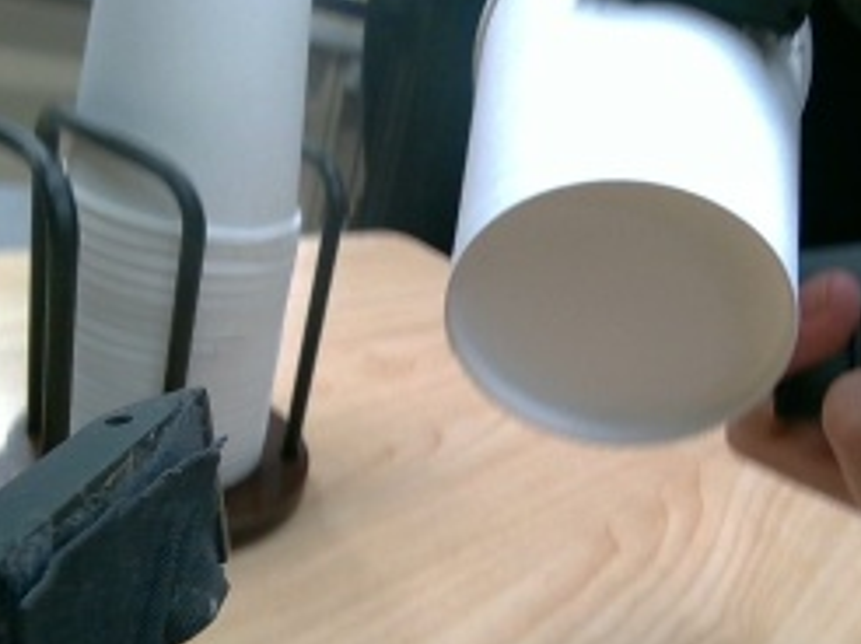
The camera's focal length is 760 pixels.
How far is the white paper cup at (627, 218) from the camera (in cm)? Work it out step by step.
Physical size ≈ 5.1 cm
Opposite edges: (463, 197), (796, 241)
Size in pixels = √((796 - 463)² + (241 - 197)²) = 336 px
Depth = focal length × physical size / size in pixels = 760 × 5.1 / 336 = 11.5 cm
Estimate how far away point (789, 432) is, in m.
0.17
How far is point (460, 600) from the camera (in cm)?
28.1
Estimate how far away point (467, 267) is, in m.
0.12
